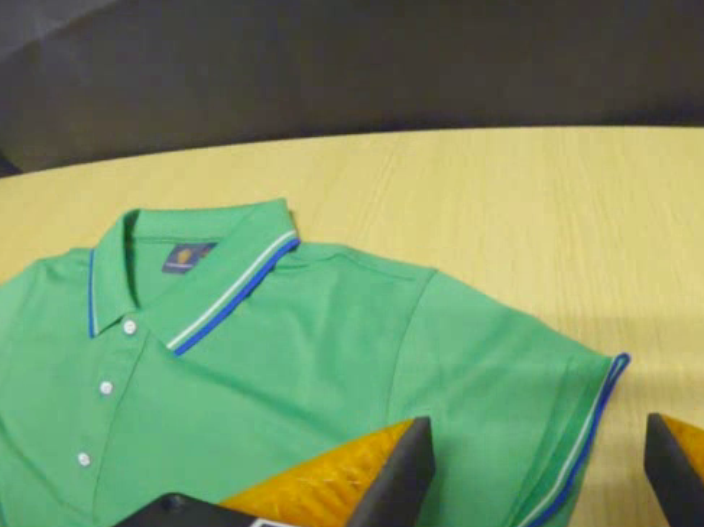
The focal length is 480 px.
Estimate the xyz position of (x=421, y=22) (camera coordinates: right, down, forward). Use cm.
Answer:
(3.6, -19.3, 28.9)

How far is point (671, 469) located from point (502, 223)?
0.190 metres

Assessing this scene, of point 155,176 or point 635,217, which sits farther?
point 155,176

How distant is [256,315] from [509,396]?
143mm

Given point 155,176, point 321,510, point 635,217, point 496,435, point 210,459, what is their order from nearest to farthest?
1. point 321,510
2. point 496,435
3. point 210,459
4. point 635,217
5. point 155,176

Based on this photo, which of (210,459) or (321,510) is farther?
(210,459)

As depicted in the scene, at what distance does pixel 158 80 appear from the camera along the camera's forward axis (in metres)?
0.389

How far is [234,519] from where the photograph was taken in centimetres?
8.7

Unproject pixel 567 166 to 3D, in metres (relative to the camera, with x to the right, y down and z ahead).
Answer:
(0.144, -0.075, 0.284)

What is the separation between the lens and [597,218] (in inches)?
9.50

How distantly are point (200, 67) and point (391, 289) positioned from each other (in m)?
0.290

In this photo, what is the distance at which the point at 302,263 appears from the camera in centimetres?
27.6

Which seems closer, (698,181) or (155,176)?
(698,181)

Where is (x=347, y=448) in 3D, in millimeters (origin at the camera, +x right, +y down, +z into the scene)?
(-6, 64, 135)

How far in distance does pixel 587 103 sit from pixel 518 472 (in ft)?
0.998

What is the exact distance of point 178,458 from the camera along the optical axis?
0.195 m

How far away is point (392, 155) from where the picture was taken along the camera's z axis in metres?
0.344

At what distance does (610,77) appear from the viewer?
280 mm

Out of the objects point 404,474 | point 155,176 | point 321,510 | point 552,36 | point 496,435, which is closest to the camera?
point 321,510

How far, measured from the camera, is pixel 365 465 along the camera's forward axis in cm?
12.4

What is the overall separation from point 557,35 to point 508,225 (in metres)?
0.165

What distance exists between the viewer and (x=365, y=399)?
20.0 centimetres

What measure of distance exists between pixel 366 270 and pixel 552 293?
0.102m
